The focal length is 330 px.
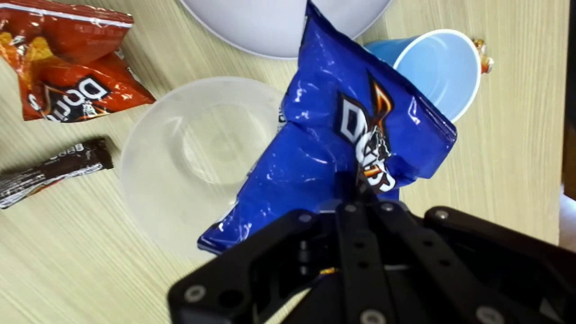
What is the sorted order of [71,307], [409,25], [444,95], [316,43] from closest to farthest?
1. [316,43]
2. [444,95]
3. [409,25]
4. [71,307]

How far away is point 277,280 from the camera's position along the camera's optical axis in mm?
113

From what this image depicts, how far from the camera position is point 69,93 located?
0.286 meters

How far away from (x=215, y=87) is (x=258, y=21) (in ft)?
0.277

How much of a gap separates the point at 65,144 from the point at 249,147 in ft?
0.659

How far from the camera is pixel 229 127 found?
0.394 meters

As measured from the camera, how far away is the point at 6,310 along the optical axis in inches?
17.34

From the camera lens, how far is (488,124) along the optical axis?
0.476m

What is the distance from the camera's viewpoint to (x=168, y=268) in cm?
46.7

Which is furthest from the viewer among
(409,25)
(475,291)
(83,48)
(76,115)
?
(409,25)

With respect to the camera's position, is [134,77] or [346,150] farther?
[134,77]

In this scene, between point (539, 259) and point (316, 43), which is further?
point (316, 43)

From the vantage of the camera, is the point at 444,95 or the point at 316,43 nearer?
the point at 316,43

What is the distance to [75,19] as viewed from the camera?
0.246 meters

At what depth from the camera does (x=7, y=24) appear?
0.787 feet

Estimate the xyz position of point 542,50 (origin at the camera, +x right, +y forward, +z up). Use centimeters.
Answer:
(33.6, 44.0, 14.9)

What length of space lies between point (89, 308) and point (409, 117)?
0.518 metres

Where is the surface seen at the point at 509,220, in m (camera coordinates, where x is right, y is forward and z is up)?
(0.387, 0.584, -0.103)

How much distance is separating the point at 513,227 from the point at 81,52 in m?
0.690

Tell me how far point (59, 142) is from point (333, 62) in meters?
0.348

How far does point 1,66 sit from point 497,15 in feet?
1.791

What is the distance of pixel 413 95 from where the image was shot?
0.145 metres

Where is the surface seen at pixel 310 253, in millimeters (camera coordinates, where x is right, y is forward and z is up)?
(7, 123, -34)
